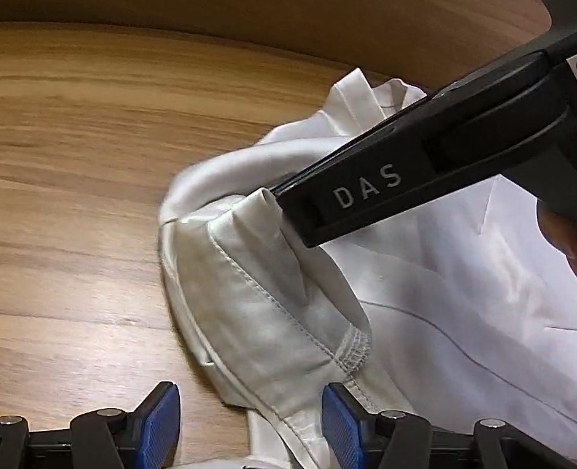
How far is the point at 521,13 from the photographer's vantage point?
1.167ft

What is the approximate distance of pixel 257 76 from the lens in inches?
13.28

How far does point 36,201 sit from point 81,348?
3.40 inches

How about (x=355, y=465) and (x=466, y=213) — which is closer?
(x=355, y=465)

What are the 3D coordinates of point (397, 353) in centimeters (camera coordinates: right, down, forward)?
(4.9, 5.2, 19.6)

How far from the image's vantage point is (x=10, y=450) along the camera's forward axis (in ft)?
0.23

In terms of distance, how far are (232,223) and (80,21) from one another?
0.28 meters

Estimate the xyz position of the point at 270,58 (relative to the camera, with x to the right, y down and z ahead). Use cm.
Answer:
(-1.3, -14.6, 36.3)

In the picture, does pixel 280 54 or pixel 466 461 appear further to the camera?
pixel 280 54

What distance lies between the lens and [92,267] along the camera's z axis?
0.637ft

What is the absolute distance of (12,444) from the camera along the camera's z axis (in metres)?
0.07

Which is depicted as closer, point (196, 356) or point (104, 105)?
point (196, 356)

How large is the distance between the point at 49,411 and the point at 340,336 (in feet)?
0.38

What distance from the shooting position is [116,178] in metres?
0.23

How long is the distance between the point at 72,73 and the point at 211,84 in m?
0.10

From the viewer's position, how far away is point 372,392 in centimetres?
17.7

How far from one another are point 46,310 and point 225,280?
0.262ft

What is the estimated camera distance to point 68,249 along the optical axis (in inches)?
7.74

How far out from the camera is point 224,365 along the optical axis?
165 mm

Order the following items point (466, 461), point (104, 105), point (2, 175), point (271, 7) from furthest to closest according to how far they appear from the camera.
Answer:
point (271, 7) → point (104, 105) → point (2, 175) → point (466, 461)

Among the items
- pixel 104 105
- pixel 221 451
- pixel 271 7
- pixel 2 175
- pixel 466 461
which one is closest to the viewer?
pixel 466 461

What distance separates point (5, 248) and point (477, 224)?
0.26 metres

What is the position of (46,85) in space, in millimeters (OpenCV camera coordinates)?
(-158, -104, 267)
